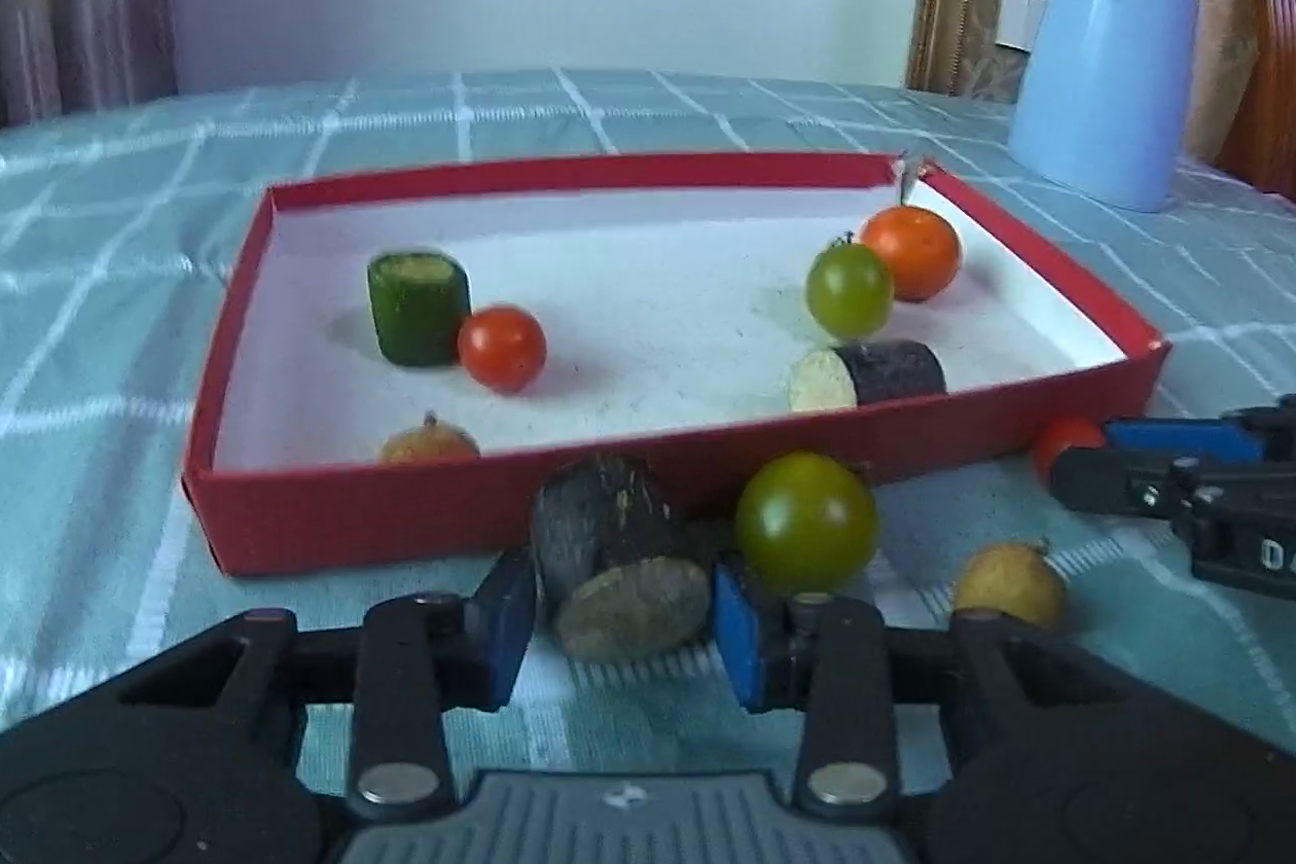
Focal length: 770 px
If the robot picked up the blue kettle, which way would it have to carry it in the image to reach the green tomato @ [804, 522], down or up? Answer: down
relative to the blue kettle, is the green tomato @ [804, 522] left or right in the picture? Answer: left
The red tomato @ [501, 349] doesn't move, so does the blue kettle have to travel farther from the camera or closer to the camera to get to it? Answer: closer
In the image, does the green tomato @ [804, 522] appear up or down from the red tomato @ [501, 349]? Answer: down
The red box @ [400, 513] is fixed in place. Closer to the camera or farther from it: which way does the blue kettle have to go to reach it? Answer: closer
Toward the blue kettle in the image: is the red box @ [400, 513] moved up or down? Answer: up
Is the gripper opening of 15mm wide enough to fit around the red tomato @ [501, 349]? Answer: no
